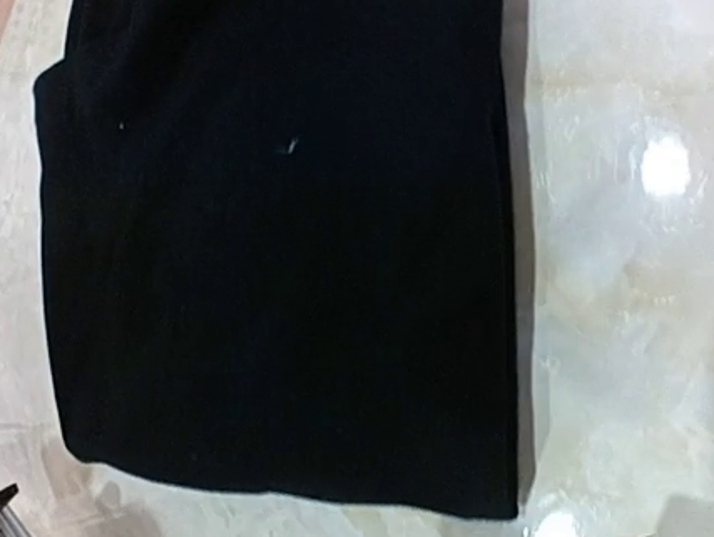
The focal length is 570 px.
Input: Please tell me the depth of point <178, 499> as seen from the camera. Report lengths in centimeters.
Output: roughly 24.1 centimeters
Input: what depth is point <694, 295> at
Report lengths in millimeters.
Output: roughly 118 millimeters
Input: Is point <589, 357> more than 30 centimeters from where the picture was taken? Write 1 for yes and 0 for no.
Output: 0
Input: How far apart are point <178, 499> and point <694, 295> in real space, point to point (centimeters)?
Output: roughly 22.8 centimeters
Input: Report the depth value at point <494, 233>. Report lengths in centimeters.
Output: roughly 13.8 centimeters
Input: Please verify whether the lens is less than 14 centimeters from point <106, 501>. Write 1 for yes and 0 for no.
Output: 0
